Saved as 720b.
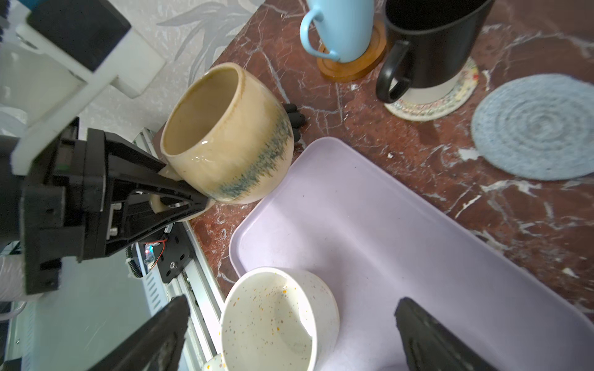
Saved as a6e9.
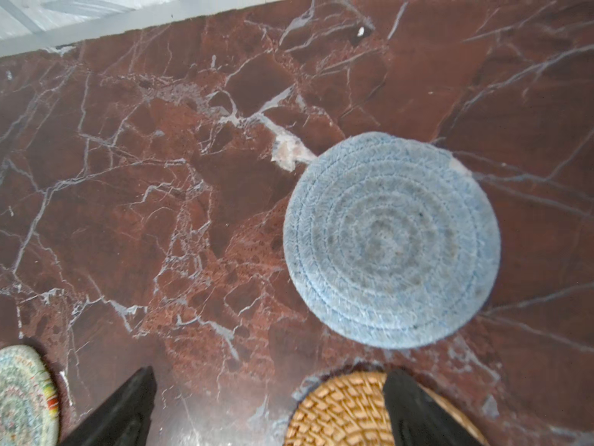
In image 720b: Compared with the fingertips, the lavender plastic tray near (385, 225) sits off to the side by 112 mm to the right.
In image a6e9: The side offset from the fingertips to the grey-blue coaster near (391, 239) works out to 69 mm to the right.
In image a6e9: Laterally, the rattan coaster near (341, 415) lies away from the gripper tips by 42 mm to the right.
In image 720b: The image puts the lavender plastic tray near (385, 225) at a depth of 238 mm.
